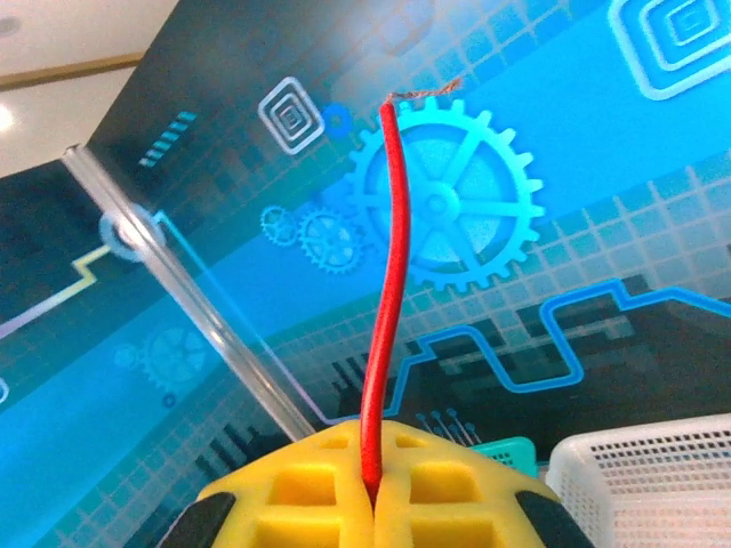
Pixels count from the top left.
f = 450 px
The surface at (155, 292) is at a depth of 94.1 cm.
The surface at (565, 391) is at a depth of 69.4 cm.
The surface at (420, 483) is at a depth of 7.2 cm.
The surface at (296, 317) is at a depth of 89.6 cm.
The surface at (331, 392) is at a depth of 96.9 cm.
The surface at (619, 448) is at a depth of 60.6 cm.
